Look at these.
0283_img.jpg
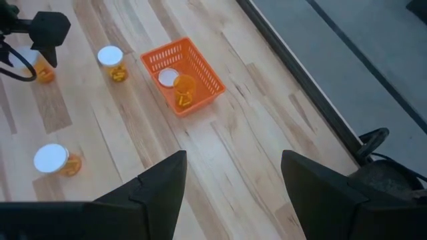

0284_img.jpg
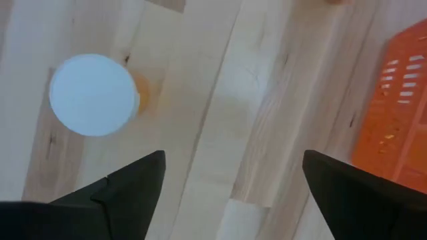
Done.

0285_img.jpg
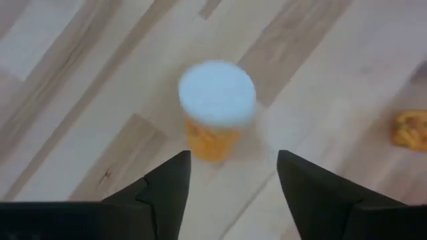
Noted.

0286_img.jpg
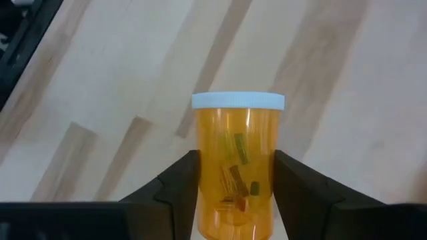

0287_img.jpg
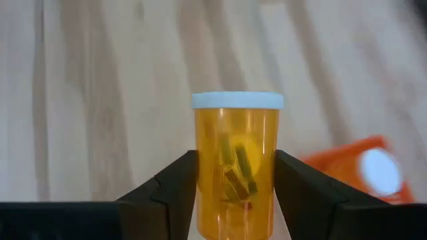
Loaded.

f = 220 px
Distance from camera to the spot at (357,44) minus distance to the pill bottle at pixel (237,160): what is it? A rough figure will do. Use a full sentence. Taking the pill bottle at pixel (237,160) as the reference, the spot at (357,44) is farther away by 24 centimeters.
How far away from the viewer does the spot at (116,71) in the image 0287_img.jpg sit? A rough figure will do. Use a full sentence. The camera sees the spot at (116,71) in the image 0287_img.jpg at a depth of 28 centimeters.
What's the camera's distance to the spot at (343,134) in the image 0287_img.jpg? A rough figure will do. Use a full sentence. Looking through the camera, the spot at (343,134) in the image 0287_img.jpg is about 29 centimeters away.
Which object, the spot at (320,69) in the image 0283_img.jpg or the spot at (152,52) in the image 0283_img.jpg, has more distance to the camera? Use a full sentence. Comparing the spot at (320,69) in the image 0283_img.jpg with the spot at (152,52) in the image 0283_img.jpg, the object at greater depth is the spot at (320,69) in the image 0283_img.jpg.
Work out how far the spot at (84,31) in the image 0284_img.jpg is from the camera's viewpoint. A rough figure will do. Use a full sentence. The spot at (84,31) in the image 0284_img.jpg lies at roughly 17 centimeters from the camera.
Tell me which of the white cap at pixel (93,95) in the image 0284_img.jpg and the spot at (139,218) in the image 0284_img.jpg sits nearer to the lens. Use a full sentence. Looking at the white cap at pixel (93,95) in the image 0284_img.jpg and the spot at (139,218) in the image 0284_img.jpg, what sits nearer the lens is the spot at (139,218) in the image 0284_img.jpg.
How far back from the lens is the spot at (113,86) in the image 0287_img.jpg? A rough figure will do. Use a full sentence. Looking through the camera, the spot at (113,86) in the image 0287_img.jpg is about 28 centimeters away.
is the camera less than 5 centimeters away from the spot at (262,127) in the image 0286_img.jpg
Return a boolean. False
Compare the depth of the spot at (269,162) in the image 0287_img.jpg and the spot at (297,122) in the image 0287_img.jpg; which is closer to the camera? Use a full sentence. For the spot at (269,162) in the image 0287_img.jpg versus the spot at (297,122) in the image 0287_img.jpg, closer to the camera is the spot at (269,162) in the image 0287_img.jpg.
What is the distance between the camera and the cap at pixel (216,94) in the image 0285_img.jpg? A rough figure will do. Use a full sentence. The camera sees the cap at pixel (216,94) in the image 0285_img.jpg at a depth of 12 centimeters.
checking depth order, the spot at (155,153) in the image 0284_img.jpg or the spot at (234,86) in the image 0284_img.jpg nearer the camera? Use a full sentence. Depth-wise, of the spot at (155,153) in the image 0284_img.jpg and the spot at (234,86) in the image 0284_img.jpg, the nearer is the spot at (155,153) in the image 0284_img.jpg.
